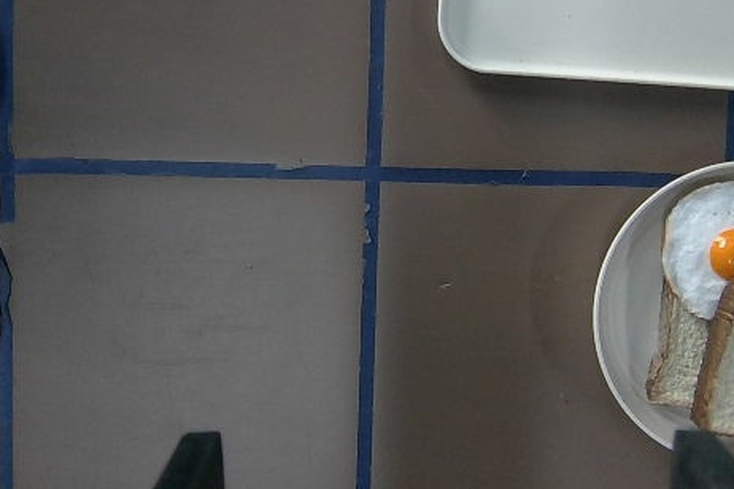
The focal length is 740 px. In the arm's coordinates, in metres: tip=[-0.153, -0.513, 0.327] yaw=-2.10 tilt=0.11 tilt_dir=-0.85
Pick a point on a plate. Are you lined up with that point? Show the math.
Plate: pixel (625, 311)
Going straight down, the gripper lands at: (390, 269)
Gap right in the image ≈ 0.154 m
Gap up in the image ≈ -0.032 m
Image right, in the arm's axes = (cos(yaw), sin(yaw)) = (cos(-2.10), sin(-2.10)) = (-0.505, -0.863)
Image up, in the arm's axes = (-sin(yaw), cos(yaw)) = (0.863, -0.505)
Move = gap right × image right + gap up × image up = 0.154 × (-0.505, -0.863) + (-0.032) × (0.863, -0.505) = (-0.105, -0.117) m
New position = tip + move = (-0.153, -0.513) + (-0.105, -0.117) = (-0.258, -0.630) m
Distance to move = √((-0.105)² + (-0.117)²) = 0.157 m
Lined up (within 0.02 m)? 0.157 ≥ 0.02, so no
